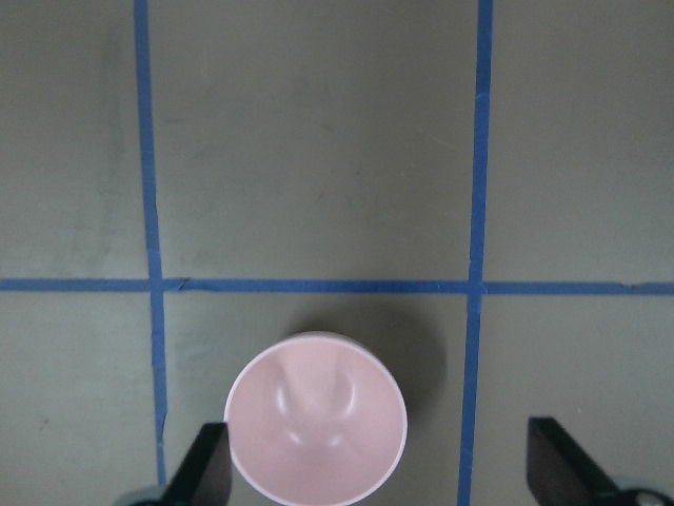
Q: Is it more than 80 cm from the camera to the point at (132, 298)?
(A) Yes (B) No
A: B
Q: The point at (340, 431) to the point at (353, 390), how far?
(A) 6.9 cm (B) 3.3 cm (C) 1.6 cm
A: B
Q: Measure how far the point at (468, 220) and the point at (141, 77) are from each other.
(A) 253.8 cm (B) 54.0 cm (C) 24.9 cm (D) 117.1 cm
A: C
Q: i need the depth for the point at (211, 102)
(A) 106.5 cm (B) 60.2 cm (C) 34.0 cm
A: C
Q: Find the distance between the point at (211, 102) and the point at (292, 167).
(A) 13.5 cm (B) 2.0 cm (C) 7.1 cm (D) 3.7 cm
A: C
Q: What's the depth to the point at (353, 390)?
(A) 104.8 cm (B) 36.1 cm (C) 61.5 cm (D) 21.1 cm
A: B
